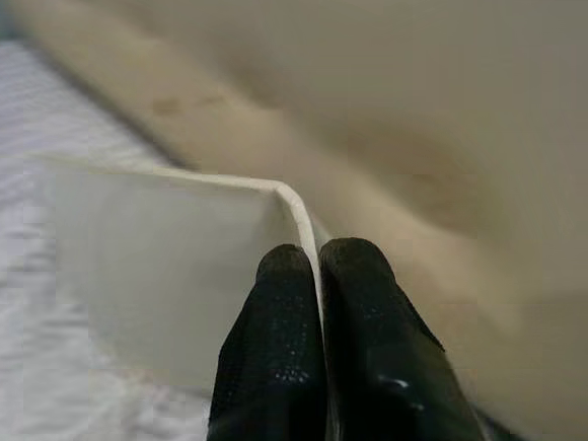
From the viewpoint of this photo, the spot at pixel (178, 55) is 15.5 inches away.
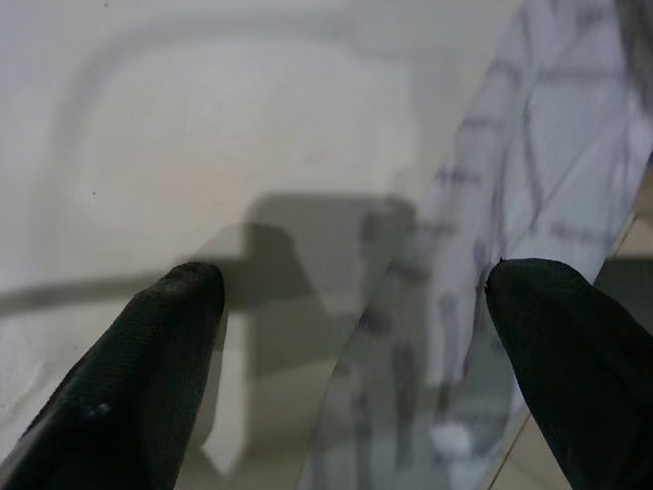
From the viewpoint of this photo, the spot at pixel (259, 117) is 4.0 inches away.
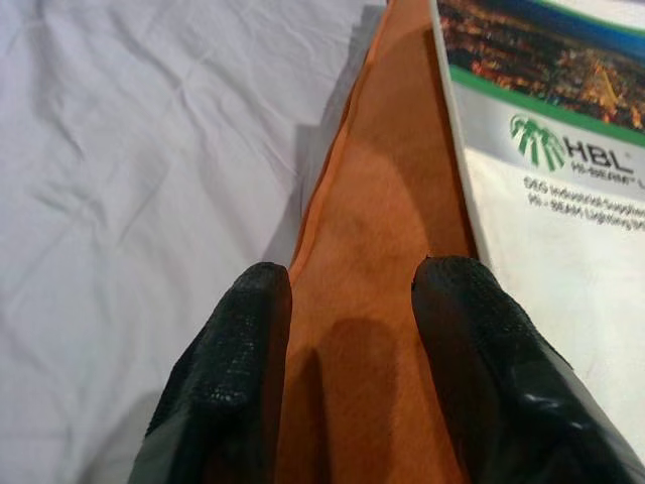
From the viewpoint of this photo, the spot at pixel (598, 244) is 5.6 inches away.
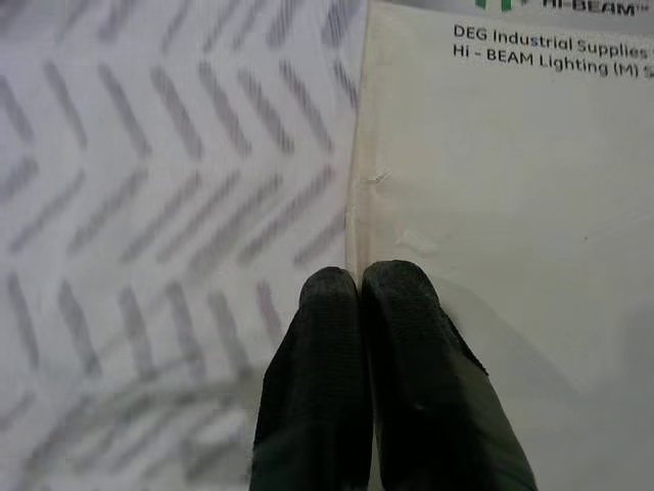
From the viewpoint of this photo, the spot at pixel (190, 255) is 4.8 inches away.
